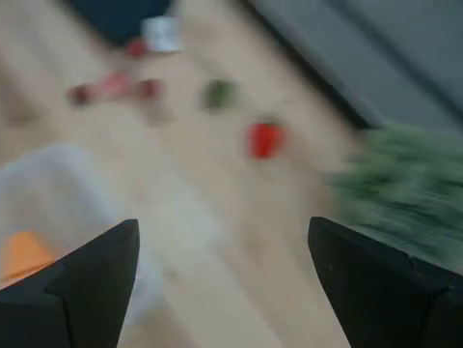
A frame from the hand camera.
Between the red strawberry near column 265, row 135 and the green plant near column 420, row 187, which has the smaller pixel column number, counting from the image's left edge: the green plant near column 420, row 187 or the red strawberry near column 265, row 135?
The red strawberry.

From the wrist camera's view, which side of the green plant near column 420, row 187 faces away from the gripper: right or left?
Right.

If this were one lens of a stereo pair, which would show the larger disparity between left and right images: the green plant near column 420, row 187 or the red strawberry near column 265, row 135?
The green plant.

